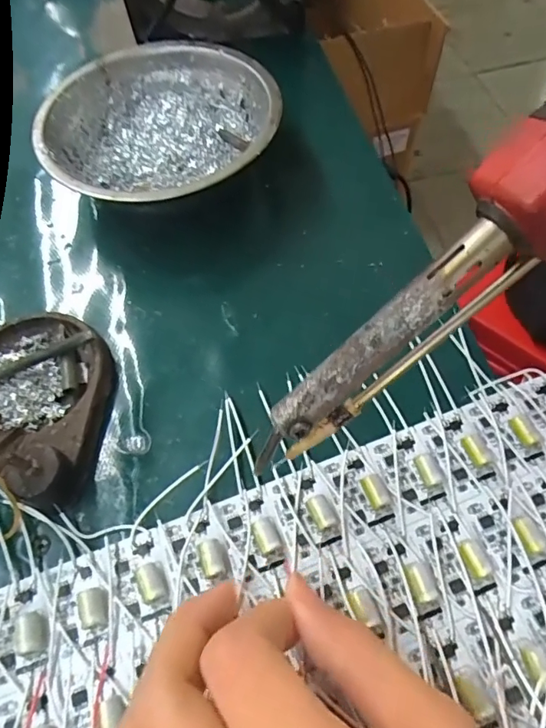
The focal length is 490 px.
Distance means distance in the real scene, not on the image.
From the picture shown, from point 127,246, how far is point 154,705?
215 mm

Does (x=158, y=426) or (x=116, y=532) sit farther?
(x=158, y=426)

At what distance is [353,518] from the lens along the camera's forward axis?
0.188m

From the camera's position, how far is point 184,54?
29.1 centimetres

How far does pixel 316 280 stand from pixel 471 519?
0.133 m

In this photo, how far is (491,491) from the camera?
0.630 feet

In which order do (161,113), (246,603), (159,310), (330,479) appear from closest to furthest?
(246,603) → (330,479) → (159,310) → (161,113)

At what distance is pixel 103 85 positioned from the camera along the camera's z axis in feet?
0.951

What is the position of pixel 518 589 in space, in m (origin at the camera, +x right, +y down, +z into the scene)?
(0.089, 0.081, 0.175)

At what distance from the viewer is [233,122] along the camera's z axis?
0.291 metres

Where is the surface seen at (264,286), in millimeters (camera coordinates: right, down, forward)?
(-5, -40, 251)

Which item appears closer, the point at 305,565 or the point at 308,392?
the point at 308,392

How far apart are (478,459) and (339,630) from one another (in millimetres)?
89

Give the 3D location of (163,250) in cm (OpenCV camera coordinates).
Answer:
(-6.0, -6.2, 26.5)

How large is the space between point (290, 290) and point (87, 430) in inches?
4.64

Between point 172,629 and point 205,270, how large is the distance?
0.564 ft

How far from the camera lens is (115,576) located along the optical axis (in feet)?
0.599

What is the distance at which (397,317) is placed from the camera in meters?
0.138

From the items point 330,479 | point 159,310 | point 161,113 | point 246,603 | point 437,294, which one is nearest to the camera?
point 437,294

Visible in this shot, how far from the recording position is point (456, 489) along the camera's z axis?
0.193 metres

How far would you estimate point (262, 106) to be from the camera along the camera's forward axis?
27.1cm

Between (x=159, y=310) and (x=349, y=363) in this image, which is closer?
(x=349, y=363)
